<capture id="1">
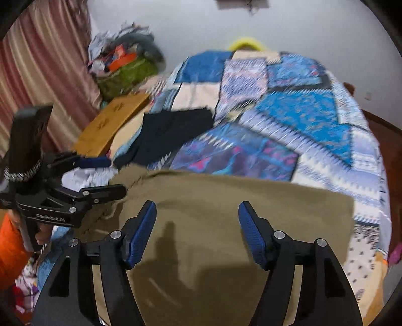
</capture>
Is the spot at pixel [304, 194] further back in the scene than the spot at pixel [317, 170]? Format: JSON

{"result": false}

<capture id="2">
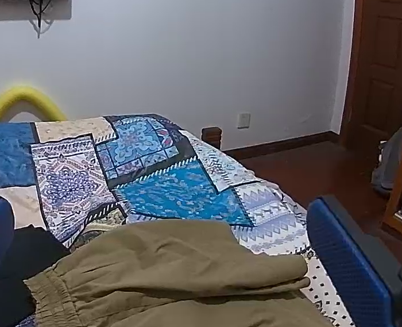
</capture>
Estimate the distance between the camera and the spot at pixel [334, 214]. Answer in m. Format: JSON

{"result_m": 0.104}

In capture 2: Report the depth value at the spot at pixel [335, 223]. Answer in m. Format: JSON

{"result_m": 0.101}

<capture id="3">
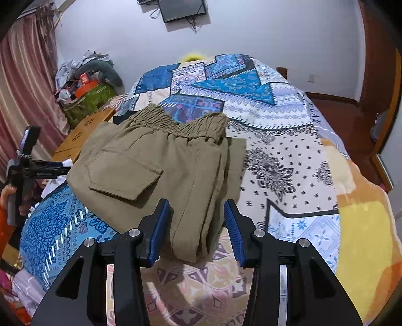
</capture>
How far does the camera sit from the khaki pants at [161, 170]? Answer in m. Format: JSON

{"result_m": 0.162}

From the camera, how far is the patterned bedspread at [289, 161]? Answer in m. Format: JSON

{"result_m": 0.246}

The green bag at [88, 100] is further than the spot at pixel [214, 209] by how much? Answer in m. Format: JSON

{"result_m": 1.070}

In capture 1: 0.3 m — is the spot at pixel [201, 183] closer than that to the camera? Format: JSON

{"result": true}

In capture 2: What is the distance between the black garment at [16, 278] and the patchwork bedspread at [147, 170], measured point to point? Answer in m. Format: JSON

{"result_m": 0.426}

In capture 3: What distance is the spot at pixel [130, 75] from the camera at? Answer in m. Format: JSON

{"result_m": 1.438}

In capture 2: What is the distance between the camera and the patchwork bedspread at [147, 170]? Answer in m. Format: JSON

{"result_m": 0.868}

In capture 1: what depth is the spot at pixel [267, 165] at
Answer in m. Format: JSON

{"result_m": 0.234}

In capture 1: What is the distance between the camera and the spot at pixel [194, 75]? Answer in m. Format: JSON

{"result_m": 0.552}

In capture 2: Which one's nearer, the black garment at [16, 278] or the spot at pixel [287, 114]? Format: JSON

{"result": "black garment at [16, 278]"}

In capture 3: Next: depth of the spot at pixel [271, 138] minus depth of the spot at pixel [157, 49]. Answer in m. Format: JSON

{"result_m": -0.902}

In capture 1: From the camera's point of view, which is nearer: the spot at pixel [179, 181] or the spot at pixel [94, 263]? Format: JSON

{"result": "spot at pixel [94, 263]"}

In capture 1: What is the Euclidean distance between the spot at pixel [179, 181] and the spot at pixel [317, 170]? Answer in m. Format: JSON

{"result_m": 0.233}

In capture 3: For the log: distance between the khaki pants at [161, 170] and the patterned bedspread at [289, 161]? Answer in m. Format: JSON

{"result_m": 0.223}

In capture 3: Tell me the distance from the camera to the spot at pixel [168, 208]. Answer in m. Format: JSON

{"result_m": 0.113}

